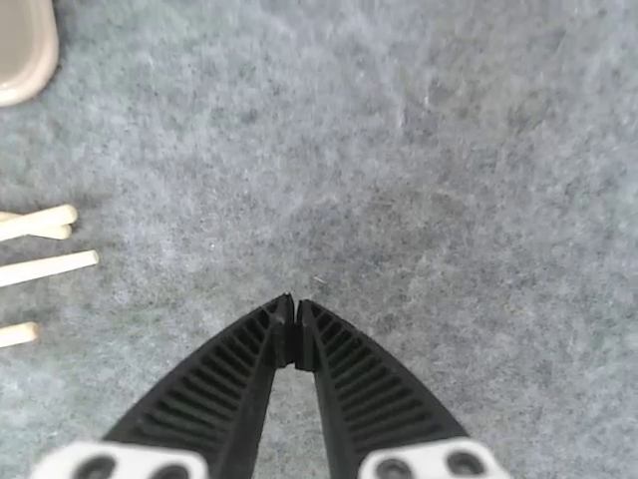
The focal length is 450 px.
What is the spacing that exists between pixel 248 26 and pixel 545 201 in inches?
4.41

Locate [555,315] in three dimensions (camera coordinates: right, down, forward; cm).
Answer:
(7.7, 2.6, 15.3)

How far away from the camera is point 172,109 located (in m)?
0.142

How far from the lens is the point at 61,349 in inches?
5.59

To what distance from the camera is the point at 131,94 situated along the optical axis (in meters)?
0.142

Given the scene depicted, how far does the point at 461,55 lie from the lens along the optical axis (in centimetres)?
14.6

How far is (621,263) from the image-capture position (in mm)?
154

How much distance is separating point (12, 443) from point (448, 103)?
0.177m

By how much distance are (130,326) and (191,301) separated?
21 mm

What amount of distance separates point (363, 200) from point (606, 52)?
0.311 feet

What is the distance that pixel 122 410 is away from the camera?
14.5 cm

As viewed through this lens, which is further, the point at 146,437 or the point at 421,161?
the point at 421,161

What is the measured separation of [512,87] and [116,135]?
0.421 ft

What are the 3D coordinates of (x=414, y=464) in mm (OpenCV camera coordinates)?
(14, 37, 74)

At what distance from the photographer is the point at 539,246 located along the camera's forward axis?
0.497ft

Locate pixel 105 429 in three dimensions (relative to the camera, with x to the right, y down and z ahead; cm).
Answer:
(-7.2, 6.0, 14.4)

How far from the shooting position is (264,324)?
0.123 meters

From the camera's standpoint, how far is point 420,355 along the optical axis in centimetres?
15.1

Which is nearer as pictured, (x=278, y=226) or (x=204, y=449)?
(x=204, y=449)

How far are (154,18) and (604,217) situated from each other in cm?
16.0
